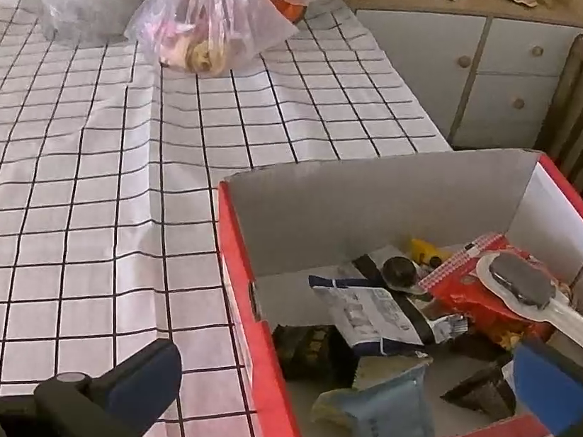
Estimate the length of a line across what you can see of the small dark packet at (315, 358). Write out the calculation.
Actual span ≈ 3.6 cm
Endpoints: (315, 326), (315, 379)
Span in pixels = 379 - 326 = 53 px
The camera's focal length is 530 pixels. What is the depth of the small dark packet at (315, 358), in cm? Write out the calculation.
Distance = focal length * actual span / span in pixels = 530 * 3.6 / 53 = 36.0 cm
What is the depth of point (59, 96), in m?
0.571
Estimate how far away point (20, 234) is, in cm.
41.3
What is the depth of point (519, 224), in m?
0.481
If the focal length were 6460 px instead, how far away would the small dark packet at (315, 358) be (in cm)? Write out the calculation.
Distance = focal length * actual span / span in pixels = 6460 * 3.6 / 53 = 438.8 cm
